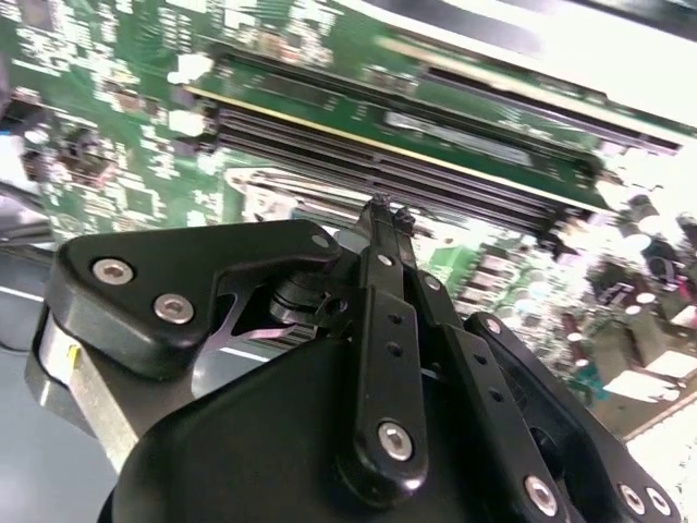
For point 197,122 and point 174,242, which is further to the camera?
point 197,122

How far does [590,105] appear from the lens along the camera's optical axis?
0.136m

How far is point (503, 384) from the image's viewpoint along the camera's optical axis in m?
0.087

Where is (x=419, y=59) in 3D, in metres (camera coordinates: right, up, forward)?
(0.024, 0.065, 0.140)

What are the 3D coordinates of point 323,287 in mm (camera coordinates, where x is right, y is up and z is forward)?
(-6, -7, 108)

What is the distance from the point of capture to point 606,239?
0.176m

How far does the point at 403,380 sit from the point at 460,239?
0.402 feet

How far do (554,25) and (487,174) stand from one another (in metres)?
0.048

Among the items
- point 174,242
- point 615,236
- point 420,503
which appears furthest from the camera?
point 615,236

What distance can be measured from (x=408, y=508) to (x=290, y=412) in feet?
0.073

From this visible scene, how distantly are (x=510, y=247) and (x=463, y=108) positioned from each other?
2.67 inches

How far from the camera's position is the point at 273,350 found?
253 mm

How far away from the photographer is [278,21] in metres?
0.139

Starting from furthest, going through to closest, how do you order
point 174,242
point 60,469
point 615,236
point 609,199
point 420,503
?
1. point 60,469
2. point 615,236
3. point 609,199
4. point 174,242
5. point 420,503

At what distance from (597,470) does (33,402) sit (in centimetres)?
24.7

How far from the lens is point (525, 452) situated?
0.233ft

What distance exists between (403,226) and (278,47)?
7.3 centimetres

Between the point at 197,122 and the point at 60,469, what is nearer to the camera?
the point at 197,122

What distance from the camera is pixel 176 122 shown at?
0.488 ft

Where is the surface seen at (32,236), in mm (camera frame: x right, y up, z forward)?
(-178, 13, 242)

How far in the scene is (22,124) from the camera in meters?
0.167

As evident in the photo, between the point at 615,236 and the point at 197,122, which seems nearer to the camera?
the point at 197,122

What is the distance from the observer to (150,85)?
160mm
